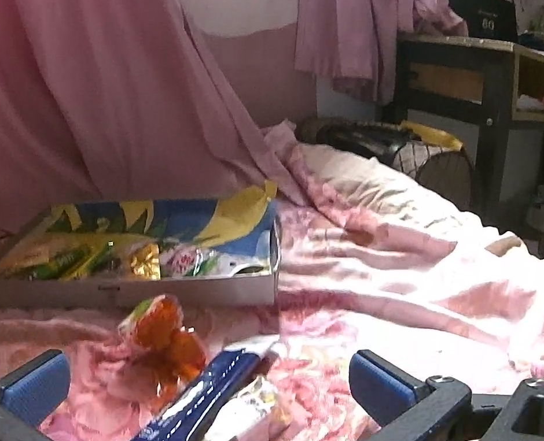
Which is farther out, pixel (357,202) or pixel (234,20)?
pixel (234,20)

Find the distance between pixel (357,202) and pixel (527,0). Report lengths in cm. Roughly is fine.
140 cm

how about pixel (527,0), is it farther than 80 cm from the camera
yes

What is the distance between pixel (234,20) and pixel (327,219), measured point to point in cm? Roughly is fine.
48 cm

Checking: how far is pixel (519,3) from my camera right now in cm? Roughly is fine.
128 cm

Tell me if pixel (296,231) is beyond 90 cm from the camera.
no

